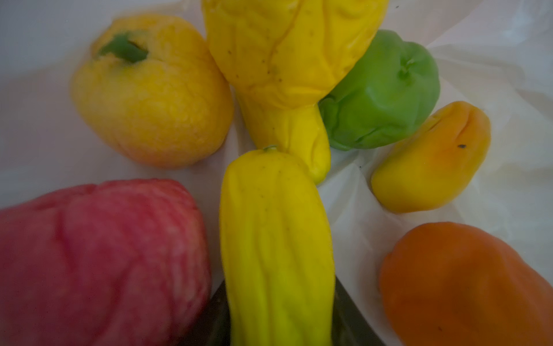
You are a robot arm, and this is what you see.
The red fruit at (98, 257) or the orange fruit at (467, 281), which one's closer? Answer in a sentence.
=> Of the orange fruit at (467, 281) and the red fruit at (98, 257), the one in front from the camera's view is the red fruit.
What's the z-distance of the surface at (250, 321) from the camera? Answer in a sentence.
=> The surface at (250, 321) lies at roughly 6.0 centimetres from the camera.
In three-dimensional space, how far apart are the green fruit at (383, 99) and the surface at (250, 321)? Answer in a sentence.
=> The distance of the green fruit at (383, 99) from the surface at (250, 321) is about 10.9 centimetres.
Which has the lower depth value, the green fruit at (383, 99) or the surface at (298, 285)? Answer in a sentence.
=> Comparing the green fruit at (383, 99) and the surface at (298, 285), the smaller distance from the camera belongs to the surface at (298, 285).
Checking: how far is the surface at (325, 289) from my camera right now? Answer in a sentence.
=> The distance from the camera to the surface at (325, 289) is 6.6 centimetres.
Give me the direct distance from the orange fruit at (467, 281) to the surface at (298, 285). Answer in a sentence.
=> From the orange fruit at (467, 281) to the surface at (298, 285) it is 7.8 centimetres.
